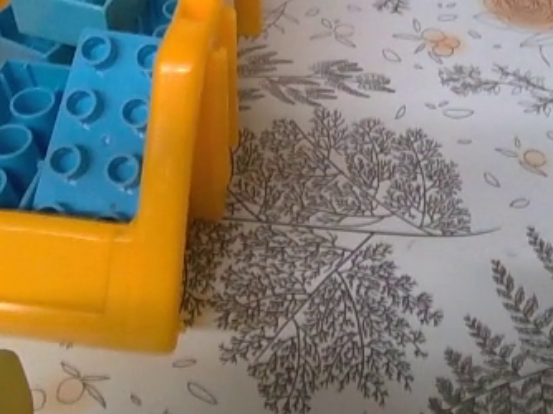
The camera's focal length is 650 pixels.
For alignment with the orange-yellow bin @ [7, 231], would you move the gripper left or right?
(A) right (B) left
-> (B) left
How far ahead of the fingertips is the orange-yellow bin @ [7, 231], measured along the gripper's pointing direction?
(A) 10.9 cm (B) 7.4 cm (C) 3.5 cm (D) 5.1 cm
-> (D) 5.1 cm
